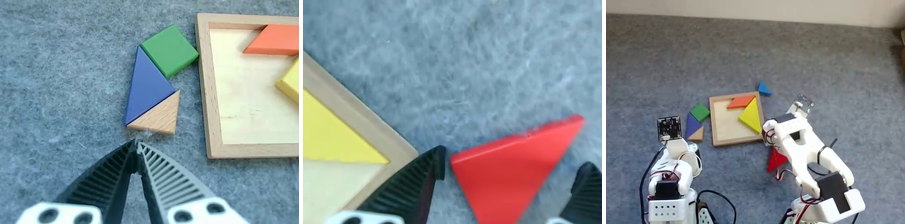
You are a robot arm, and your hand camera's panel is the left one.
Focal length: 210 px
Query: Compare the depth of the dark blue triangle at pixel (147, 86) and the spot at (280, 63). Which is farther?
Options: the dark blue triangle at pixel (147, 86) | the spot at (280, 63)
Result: the spot at (280, 63)
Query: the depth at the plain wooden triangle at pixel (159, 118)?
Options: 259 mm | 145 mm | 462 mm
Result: 145 mm
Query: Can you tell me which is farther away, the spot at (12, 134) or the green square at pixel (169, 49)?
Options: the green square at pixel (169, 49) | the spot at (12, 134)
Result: the green square at pixel (169, 49)
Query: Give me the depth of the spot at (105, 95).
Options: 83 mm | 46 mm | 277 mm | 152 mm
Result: 152 mm
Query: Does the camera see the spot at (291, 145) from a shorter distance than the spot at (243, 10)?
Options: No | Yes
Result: Yes
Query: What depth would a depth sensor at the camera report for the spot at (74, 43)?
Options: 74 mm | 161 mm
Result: 161 mm
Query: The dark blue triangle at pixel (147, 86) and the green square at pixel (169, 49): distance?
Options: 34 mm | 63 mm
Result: 34 mm
